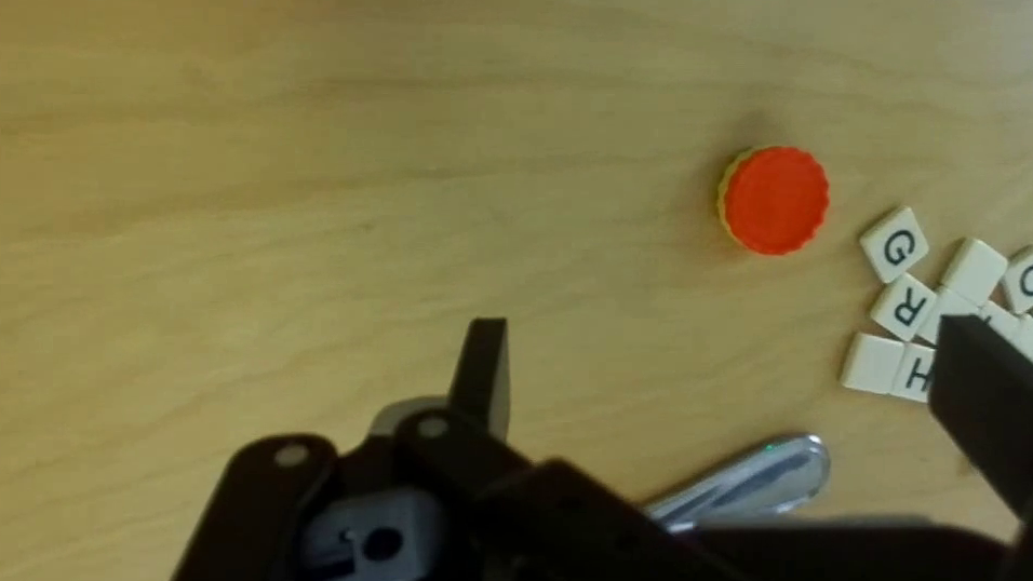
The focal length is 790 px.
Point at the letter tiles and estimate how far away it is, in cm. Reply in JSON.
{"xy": [1029, 280], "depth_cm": 27.5}
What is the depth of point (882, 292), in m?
0.262
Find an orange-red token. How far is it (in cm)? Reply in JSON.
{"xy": [778, 201], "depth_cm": 22.9}
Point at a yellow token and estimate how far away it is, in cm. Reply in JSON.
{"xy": [726, 199], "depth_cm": 22.8}
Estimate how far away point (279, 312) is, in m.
0.205
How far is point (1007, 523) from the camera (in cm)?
30.4
